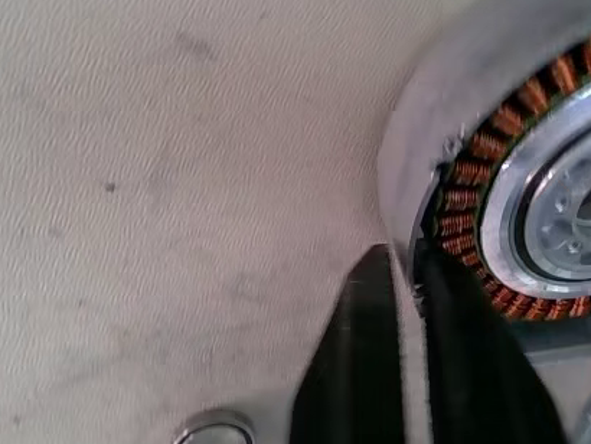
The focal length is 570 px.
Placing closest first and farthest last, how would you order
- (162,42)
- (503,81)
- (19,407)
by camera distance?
(503,81), (162,42), (19,407)

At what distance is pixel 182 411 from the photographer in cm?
15.9

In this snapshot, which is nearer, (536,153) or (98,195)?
(536,153)

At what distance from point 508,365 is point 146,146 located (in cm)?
8.8

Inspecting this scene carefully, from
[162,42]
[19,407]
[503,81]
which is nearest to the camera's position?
[503,81]

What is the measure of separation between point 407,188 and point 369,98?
0.044m

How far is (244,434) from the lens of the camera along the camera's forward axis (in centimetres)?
16.7

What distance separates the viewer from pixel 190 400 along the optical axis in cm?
15.8

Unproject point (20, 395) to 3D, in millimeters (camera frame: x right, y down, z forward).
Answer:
(-65, 41, 146)

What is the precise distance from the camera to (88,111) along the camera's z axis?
12.1 centimetres

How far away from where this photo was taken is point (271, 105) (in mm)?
128

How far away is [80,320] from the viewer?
141 mm

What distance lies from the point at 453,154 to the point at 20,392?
119mm

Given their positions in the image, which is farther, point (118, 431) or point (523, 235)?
point (118, 431)

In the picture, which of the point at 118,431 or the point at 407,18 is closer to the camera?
the point at 407,18

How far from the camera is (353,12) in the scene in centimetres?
12.2

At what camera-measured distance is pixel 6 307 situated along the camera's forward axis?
0.135 meters

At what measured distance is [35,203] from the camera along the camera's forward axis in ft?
0.416

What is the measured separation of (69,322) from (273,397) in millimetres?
58

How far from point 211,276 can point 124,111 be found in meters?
0.045

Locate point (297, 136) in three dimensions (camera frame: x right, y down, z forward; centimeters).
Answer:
(0.1, -2.0, 13.2)

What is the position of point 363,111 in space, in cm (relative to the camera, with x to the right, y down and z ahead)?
(1.6, -2.6, 13.2)

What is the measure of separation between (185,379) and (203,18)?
0.092 meters
